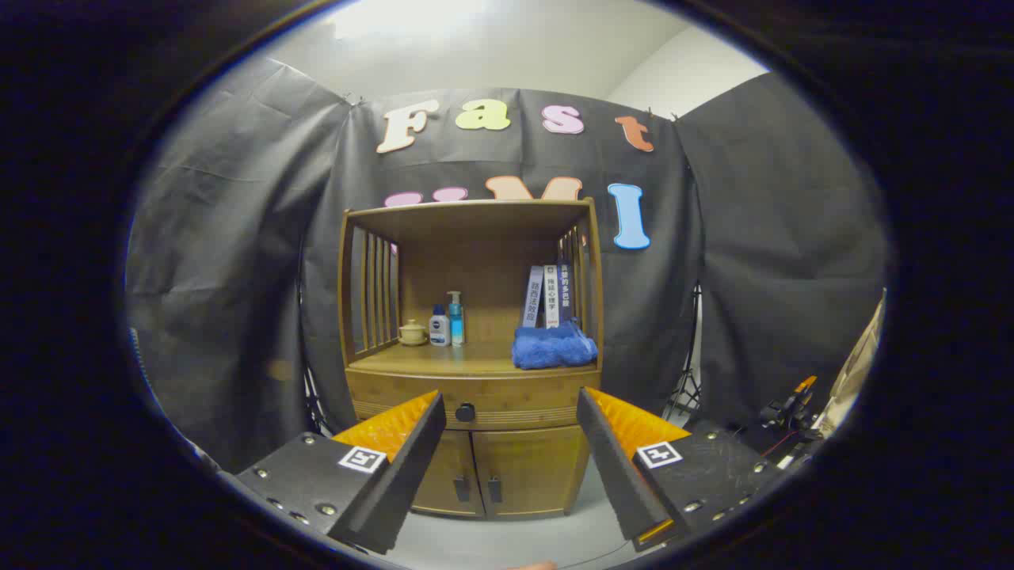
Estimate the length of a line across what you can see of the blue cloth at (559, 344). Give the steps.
Real size ~ 18.0 cm
Opposite edges: (512, 348), (593, 342)
Apparent size = sqrt((593 - 512)**2 + (348 - 342)**2) = 81 px
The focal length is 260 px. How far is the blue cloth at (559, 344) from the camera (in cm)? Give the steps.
Depth = focal length * real size / apparent size = 260 * 18.0 / 81 = 57.8 cm
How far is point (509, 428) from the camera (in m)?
0.529
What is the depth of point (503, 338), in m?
0.910
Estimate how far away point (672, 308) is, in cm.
107.0
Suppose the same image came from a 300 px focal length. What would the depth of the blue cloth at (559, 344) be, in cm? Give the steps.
Depth = focal length * real size / apparent size = 300 * 18.0 / 81 = 66.7 cm
